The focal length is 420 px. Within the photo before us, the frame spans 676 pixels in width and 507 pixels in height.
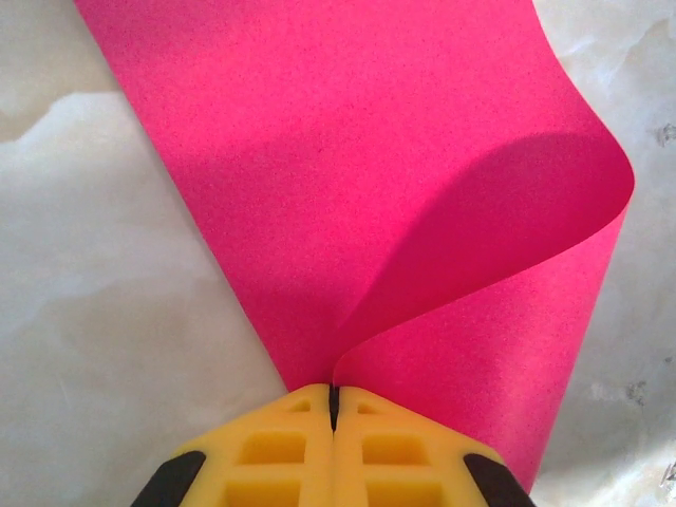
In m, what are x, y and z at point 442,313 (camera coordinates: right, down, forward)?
(0.027, 0.013, 0.100)

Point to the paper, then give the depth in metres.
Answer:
(349, 180), 0.090 metres

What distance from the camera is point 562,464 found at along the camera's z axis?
0.122 m

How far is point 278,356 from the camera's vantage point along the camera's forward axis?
0.295ft

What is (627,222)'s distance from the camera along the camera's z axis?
119 mm

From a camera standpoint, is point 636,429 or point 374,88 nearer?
point 374,88

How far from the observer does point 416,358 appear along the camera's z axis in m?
0.097

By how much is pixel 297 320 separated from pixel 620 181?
0.096 metres

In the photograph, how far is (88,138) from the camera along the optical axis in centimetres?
7.5

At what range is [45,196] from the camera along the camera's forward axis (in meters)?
0.074

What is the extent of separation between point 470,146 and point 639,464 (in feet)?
0.392

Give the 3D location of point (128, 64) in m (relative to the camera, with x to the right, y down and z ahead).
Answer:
(-0.037, -0.035, 0.075)

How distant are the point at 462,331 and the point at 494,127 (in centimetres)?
5.0

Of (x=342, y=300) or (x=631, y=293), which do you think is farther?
(x=631, y=293)

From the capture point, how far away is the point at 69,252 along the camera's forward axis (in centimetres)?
7.6

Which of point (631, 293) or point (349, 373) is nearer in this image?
point (349, 373)

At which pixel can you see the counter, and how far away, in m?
(86, 265), 0.077 m

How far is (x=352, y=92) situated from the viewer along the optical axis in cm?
8.8

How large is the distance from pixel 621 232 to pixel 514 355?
0.168 feet
